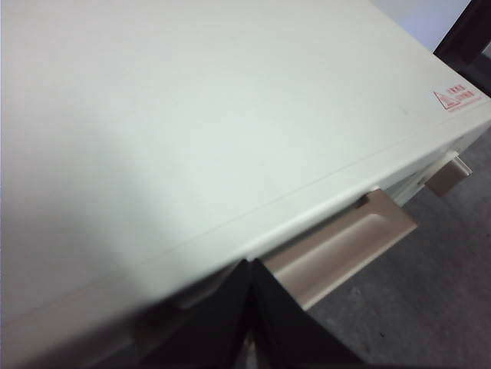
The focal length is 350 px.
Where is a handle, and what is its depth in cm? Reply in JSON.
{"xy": [345, 246], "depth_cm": 14.8}
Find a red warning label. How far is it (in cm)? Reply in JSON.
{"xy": [457, 96], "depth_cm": 23.3}
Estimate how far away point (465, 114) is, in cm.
22.0
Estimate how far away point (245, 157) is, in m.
0.147
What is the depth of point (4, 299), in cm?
9.6
